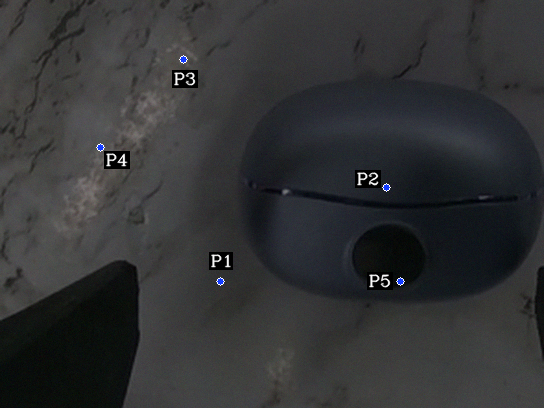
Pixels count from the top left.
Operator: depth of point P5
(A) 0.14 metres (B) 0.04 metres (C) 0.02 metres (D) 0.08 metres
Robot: A
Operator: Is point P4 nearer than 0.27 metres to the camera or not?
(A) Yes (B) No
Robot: A
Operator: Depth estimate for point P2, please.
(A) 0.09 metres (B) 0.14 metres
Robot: B
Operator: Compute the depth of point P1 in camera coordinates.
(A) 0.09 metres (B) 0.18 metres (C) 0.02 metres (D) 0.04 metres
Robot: B
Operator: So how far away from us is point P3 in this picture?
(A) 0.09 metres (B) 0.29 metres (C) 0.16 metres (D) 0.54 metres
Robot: C
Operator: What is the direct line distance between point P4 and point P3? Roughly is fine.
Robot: 0.03 metres
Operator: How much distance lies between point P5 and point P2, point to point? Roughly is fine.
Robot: 0.02 metres
